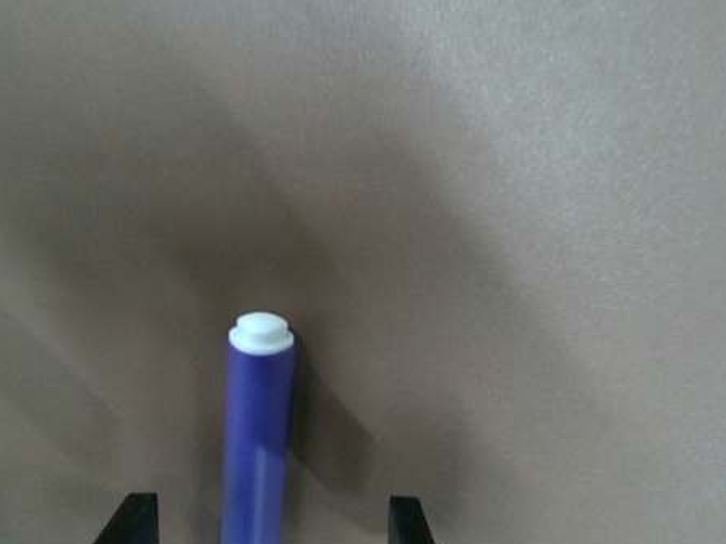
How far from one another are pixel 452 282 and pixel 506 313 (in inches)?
0.55

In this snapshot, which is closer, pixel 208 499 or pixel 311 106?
pixel 311 106

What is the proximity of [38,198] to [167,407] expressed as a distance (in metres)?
0.06

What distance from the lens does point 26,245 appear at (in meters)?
0.14

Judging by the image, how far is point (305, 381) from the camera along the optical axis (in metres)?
0.15

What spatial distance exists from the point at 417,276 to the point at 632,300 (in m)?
0.05

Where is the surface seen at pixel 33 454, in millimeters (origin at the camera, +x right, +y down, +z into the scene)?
(-83, 46, 151)

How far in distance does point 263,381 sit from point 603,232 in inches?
3.10

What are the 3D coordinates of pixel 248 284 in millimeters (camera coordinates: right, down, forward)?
(-26, 3, 139)

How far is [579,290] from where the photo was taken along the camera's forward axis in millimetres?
140

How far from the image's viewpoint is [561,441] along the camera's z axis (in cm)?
15.0

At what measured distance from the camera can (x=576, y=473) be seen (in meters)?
0.15

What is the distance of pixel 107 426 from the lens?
0.488 feet

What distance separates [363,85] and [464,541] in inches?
4.44

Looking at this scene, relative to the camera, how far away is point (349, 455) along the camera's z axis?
151 millimetres

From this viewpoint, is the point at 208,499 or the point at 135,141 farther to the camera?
the point at 208,499

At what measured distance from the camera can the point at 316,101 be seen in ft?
0.42

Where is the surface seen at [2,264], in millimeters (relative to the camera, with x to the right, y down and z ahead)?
(-83, -2, 137)

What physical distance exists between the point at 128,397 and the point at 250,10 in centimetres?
9.2

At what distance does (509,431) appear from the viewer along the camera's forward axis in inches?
5.89
